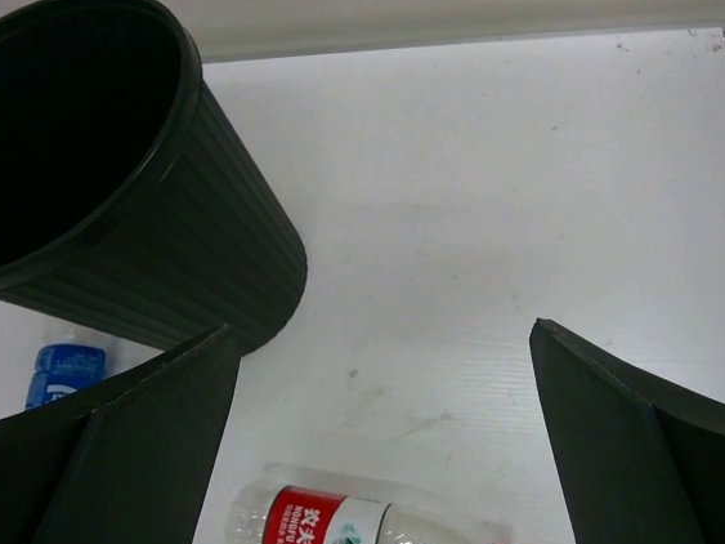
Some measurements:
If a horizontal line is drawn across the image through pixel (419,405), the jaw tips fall above it.
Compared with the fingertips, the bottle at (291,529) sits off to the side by 78mm to the left.
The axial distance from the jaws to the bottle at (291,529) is 14mm.
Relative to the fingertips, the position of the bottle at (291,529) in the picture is lower.
